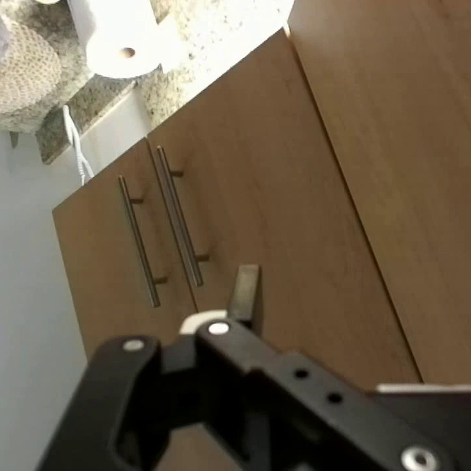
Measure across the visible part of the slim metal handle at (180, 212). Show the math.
Actual size: about 20.4 cm
Opposite edges: (160, 146), (202, 284)
Apparent size = sqrt((202 - 160)^2 + (284 - 146)^2) = 144 px
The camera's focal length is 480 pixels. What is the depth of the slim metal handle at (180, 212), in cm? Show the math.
Distance from the camera = focal length * actual size / apparent size = 480 * 20.4 / 144 = 68.0 cm
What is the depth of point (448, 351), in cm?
47.0
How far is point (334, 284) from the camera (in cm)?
54.1
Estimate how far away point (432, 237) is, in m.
0.480
